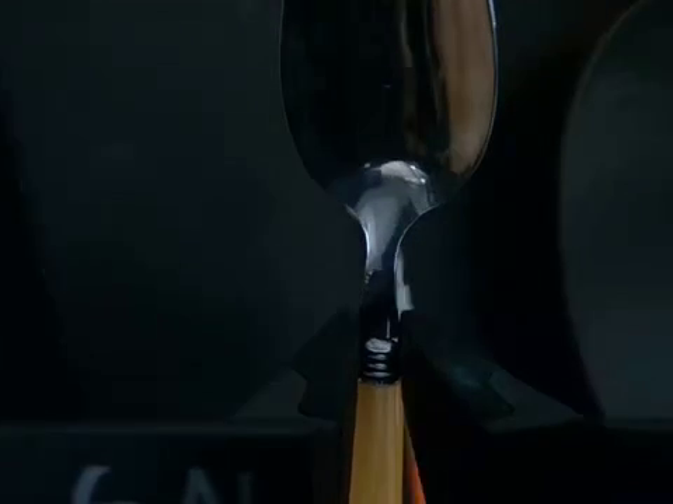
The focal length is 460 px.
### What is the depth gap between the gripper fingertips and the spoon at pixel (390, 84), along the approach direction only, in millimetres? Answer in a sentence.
The axial distance from the jaws to the spoon at pixel (390, 84) is 10 millimetres.

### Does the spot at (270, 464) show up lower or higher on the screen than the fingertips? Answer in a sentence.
In the picture, the spot at (270, 464) appears lower than the fingertips.

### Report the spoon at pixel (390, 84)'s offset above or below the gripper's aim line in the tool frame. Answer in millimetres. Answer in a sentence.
The TCP, moving up or down in gripper coordinates to center on the spoon at pixel (390, 84), needs to go 57 millimetres up.

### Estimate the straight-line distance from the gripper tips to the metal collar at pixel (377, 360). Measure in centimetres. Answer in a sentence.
Distance from the claw tips to the metal collar at pixel (377, 360) is estimated at 1.2 centimetres.

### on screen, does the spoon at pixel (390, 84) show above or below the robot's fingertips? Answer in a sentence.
The spoon at pixel (390, 84) appears above the robot's fingertips in the image.

